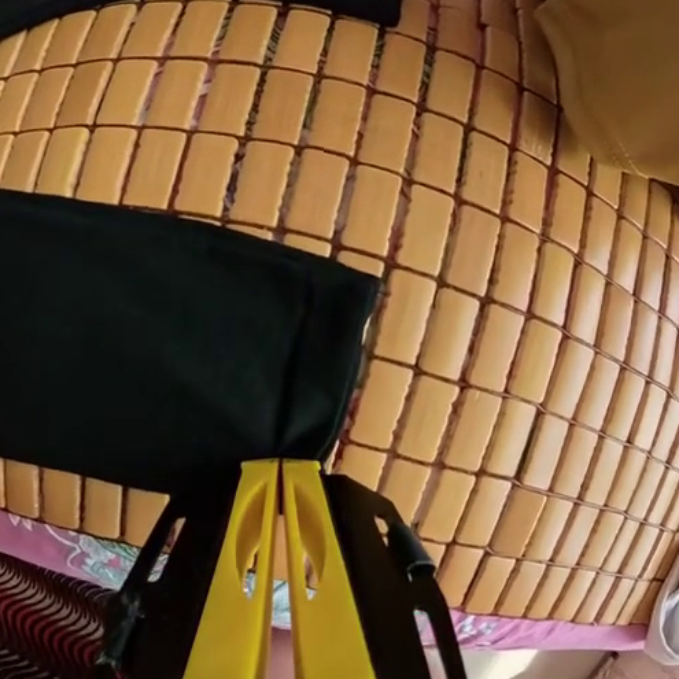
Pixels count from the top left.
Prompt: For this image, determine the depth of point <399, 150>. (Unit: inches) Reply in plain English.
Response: Point <399, 150> is at a depth of 6.9 inches.

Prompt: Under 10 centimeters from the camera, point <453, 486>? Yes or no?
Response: No.

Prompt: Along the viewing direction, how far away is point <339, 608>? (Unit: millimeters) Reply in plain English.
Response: The range from the camera to point <339, 608> is 61 millimeters.

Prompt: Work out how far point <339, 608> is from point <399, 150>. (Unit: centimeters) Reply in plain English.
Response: In the real scene, point <339, 608> and point <399, 150> are separated by 18.4 centimeters, point to point.

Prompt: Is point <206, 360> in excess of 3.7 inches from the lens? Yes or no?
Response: Yes.

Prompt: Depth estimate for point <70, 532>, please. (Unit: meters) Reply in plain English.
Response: In this image, the depth of point <70, 532> is roughly 0.155 meters.

